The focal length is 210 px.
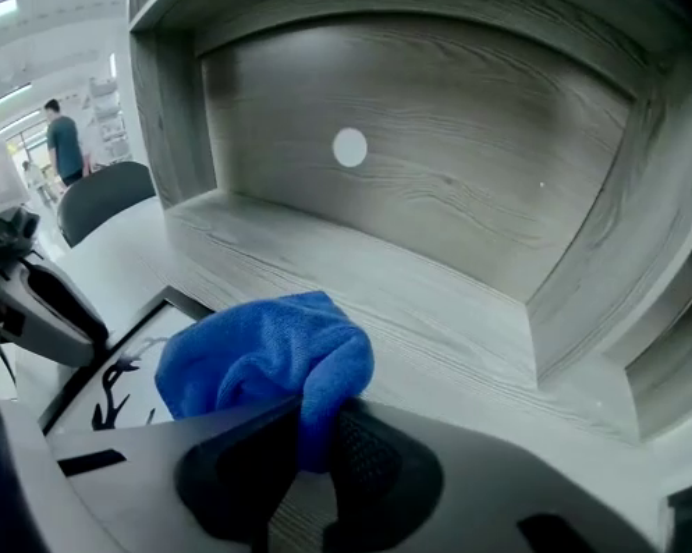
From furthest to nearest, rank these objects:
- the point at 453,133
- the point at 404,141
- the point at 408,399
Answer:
the point at 404,141
the point at 453,133
the point at 408,399

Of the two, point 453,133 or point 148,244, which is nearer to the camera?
point 453,133

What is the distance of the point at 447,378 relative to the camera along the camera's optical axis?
160 mm

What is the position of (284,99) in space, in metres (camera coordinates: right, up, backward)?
(-0.080, 0.259, -0.247)

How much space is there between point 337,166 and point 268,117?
5.63 inches

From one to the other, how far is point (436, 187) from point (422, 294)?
0.424ft

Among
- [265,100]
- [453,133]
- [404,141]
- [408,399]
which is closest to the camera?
[408,399]

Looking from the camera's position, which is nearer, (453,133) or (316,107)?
(453,133)

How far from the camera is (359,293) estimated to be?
8.60 inches

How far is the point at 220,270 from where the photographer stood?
0.695ft

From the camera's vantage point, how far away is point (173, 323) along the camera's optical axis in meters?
0.141

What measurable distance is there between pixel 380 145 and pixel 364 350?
243 mm

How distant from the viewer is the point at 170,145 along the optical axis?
0.880 feet

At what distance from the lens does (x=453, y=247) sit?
26.7cm

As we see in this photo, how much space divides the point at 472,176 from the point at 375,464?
0.271 m

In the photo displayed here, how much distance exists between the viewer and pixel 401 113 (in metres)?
0.208

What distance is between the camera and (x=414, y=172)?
24.1 centimetres

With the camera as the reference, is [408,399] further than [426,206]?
No

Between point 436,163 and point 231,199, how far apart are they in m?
0.351

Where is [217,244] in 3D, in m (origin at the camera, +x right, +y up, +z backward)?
(-0.169, 0.045, -0.247)

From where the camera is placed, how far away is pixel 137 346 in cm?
11.8

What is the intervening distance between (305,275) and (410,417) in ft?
0.576

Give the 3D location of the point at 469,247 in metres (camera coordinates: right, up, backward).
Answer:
(0.160, 0.038, -0.256)
